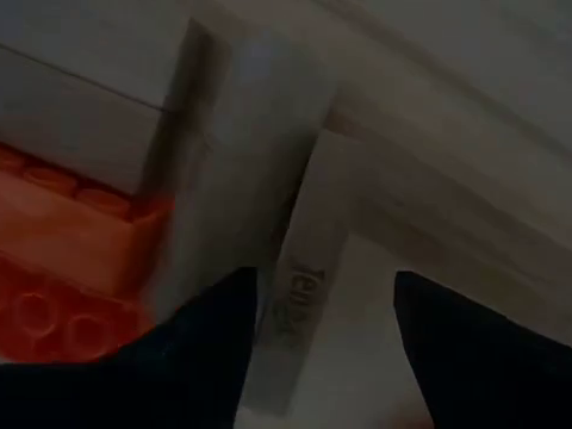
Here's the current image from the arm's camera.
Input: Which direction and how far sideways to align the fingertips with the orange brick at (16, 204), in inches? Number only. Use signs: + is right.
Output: -3.0
